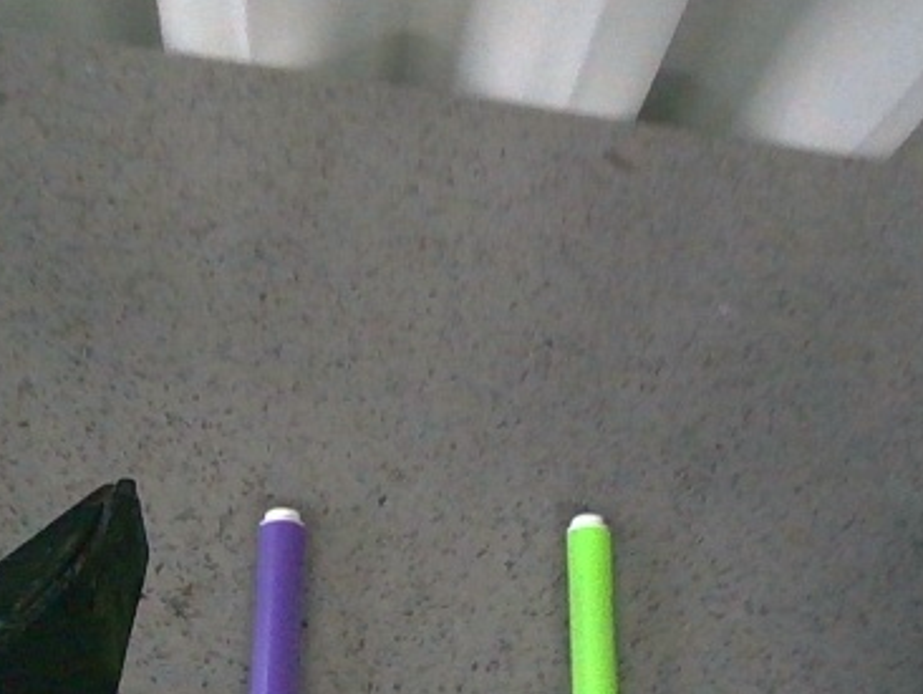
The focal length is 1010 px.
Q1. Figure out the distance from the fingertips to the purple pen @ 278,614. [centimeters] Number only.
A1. 25.0

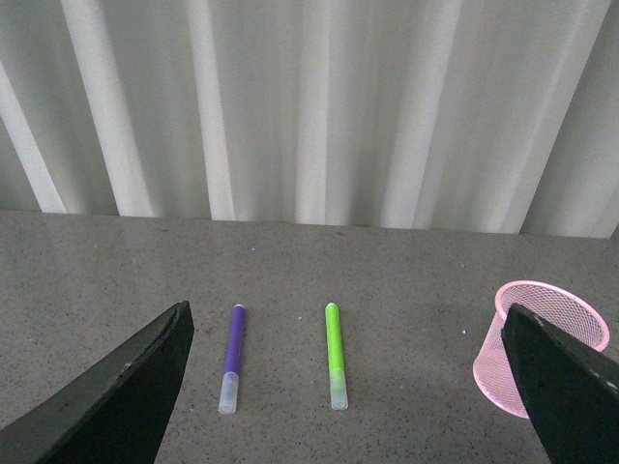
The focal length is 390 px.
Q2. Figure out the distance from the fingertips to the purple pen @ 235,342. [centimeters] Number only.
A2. 33.5

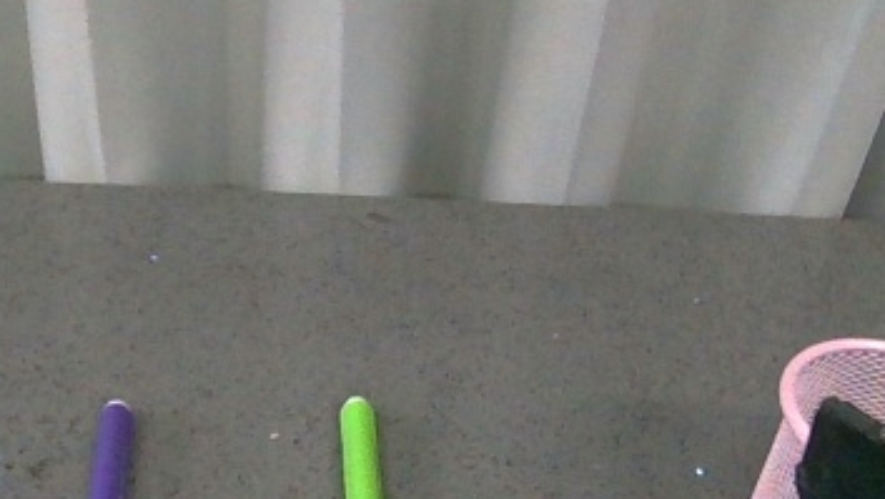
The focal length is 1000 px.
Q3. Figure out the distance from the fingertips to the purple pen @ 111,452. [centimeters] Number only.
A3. 35.6

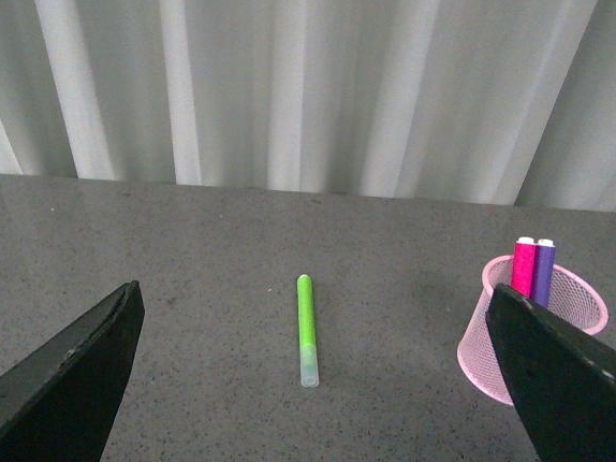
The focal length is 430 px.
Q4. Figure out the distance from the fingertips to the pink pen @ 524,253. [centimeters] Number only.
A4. 26.2

